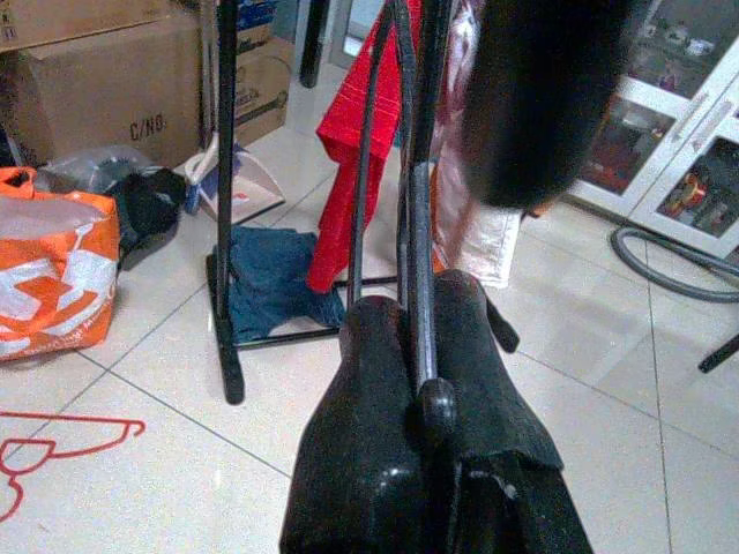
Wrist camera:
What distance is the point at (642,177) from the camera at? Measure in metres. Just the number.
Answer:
1.588
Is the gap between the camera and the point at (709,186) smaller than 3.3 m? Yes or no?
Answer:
Yes
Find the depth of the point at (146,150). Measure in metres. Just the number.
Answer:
1.173
